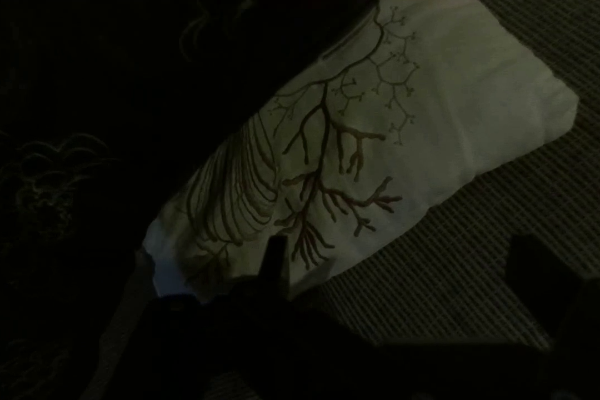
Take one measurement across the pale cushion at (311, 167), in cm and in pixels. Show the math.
Actual size ≈ 35.4 cm
Edges: (154, 267), (516, 39)
Size in the image = √((516 − 154)² + (267 − 39)²) = 428 px
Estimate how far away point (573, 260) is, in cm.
27.1
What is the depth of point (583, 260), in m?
0.270
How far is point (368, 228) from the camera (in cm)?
29.8
